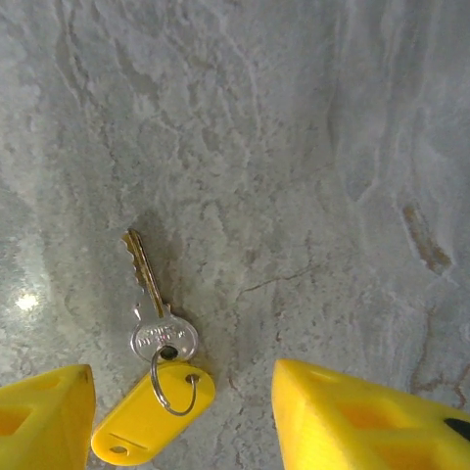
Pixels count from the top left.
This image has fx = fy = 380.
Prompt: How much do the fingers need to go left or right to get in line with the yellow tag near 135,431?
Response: Left by 1.4 centimetres.

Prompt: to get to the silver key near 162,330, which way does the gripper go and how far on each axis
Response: Left by 0.6 centimetres, then up by 0.3 centimetres, then forward by 1.5 centimetres.

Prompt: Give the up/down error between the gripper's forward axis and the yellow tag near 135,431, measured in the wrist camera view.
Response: Down by 3.2 centimetres.

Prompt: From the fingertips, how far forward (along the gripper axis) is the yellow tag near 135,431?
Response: About 1.1 centimetres.

